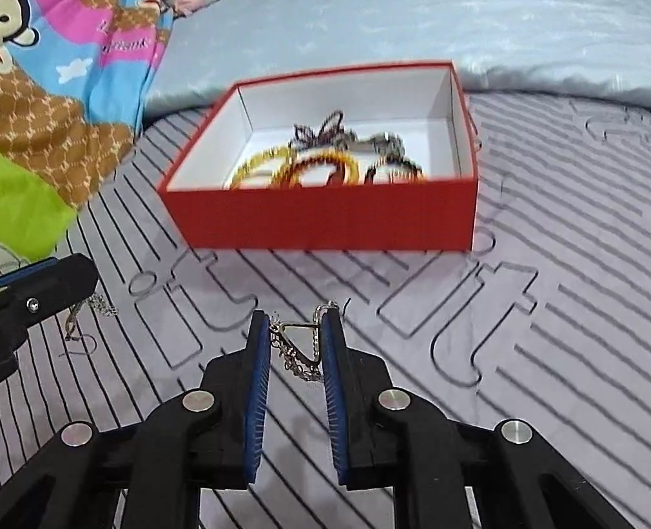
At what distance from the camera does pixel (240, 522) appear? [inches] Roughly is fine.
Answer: 7 in
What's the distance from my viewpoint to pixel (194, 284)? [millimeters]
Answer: 300 mm
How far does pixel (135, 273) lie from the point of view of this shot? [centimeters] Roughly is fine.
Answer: 32 cm
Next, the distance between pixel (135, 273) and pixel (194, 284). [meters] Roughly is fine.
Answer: 0.07 m
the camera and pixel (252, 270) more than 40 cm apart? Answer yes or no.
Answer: No
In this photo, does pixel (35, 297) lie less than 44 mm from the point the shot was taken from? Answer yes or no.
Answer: No
